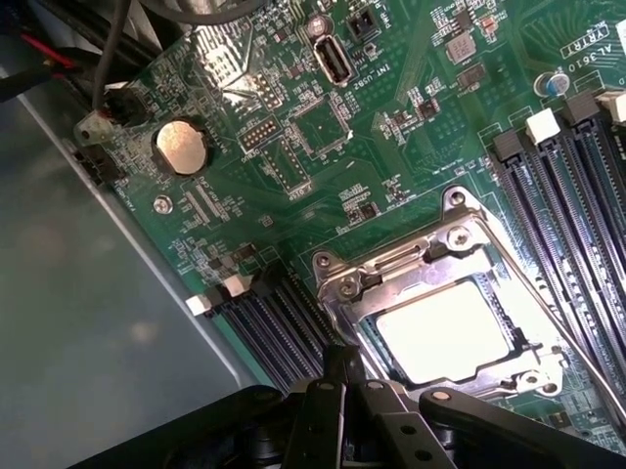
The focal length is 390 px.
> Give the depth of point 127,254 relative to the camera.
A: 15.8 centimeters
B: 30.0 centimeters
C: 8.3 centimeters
A
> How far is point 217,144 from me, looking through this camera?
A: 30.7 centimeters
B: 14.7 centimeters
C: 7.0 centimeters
B
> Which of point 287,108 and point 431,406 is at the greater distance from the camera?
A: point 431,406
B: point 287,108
B
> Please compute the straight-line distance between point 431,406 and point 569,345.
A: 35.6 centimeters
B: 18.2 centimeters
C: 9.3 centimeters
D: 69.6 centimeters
C
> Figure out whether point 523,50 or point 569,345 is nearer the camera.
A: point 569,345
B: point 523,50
B
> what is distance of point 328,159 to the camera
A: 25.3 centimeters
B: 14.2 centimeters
B
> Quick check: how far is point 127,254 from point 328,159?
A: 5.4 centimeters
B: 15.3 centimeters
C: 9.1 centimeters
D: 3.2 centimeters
C
